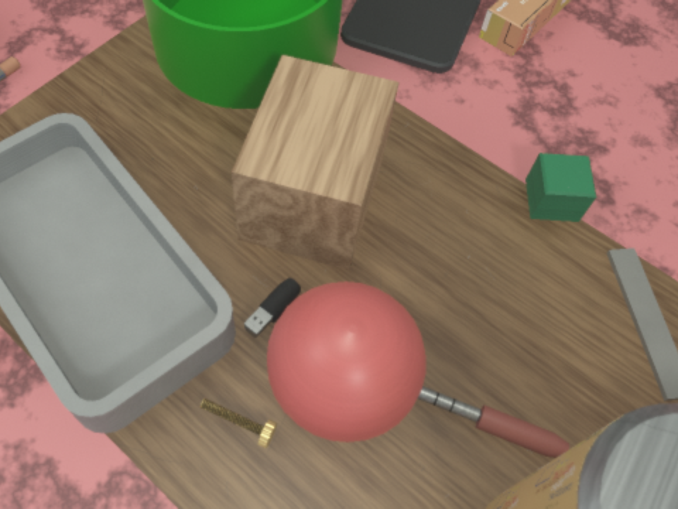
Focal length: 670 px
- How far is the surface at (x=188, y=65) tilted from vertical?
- 1 deg
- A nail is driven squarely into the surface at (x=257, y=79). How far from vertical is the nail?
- 89 deg
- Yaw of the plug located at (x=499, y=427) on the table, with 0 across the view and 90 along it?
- 21 deg
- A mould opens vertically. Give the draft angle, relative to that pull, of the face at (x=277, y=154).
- 90 deg
